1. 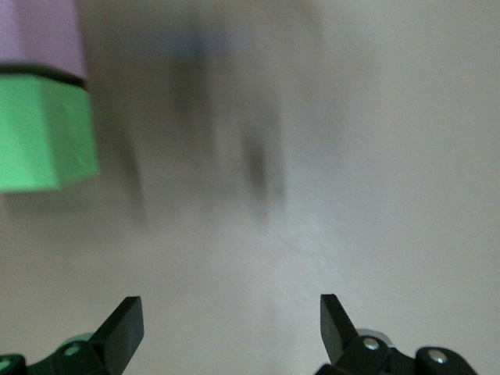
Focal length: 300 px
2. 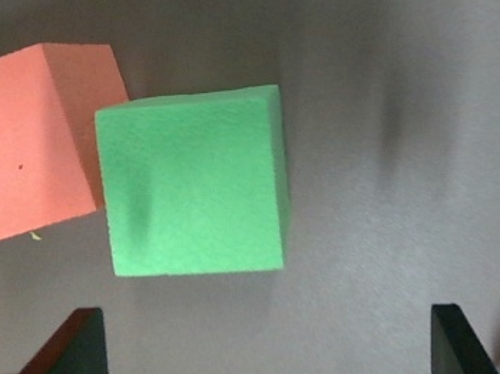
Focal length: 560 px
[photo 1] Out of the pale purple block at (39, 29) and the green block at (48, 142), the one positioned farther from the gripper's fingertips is the pale purple block.
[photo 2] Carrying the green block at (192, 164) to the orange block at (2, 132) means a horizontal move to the left in the frame.
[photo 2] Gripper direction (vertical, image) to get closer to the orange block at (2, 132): up.
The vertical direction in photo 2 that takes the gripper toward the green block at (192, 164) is up.
